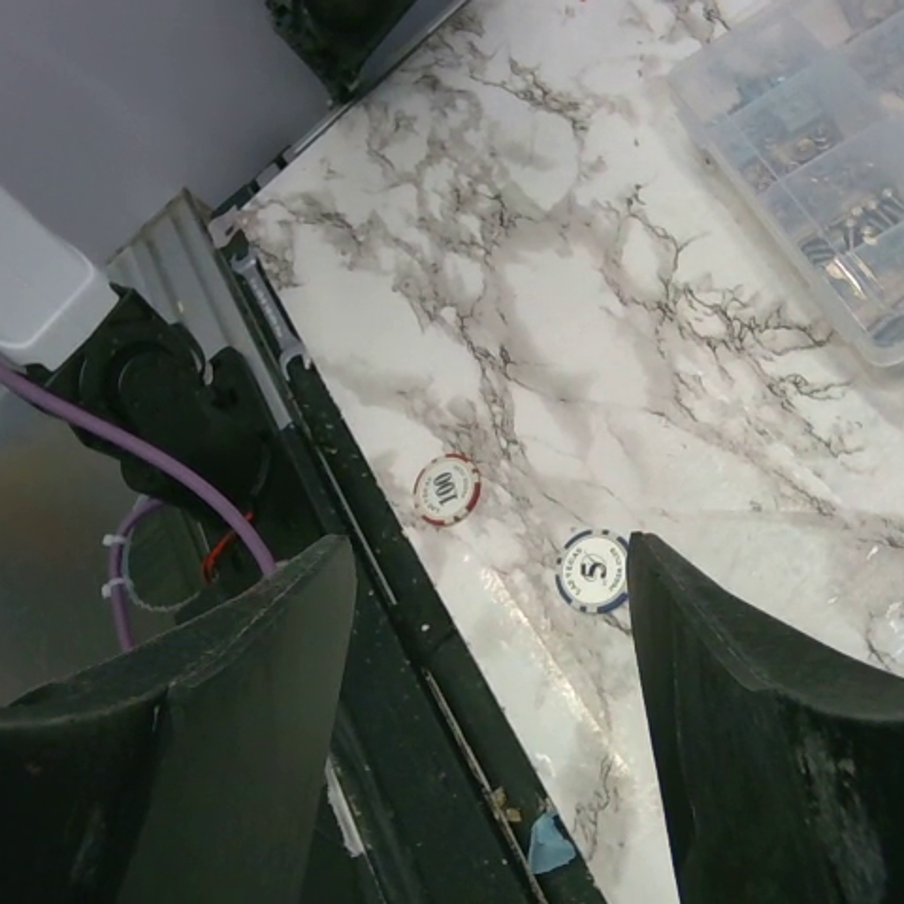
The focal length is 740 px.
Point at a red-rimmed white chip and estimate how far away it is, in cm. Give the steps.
Pixel: (449, 481)
Edges: (448, 454), (448, 526)
Span in the image = 526 - 454 = 72 px
Actual span ≈ 4.0 cm
Depth = focal length · actual span / span in the image = 740 · 4.0 / 72 = 41.1 cm
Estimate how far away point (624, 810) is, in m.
0.31
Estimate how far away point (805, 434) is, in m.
0.33
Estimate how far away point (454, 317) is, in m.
0.44
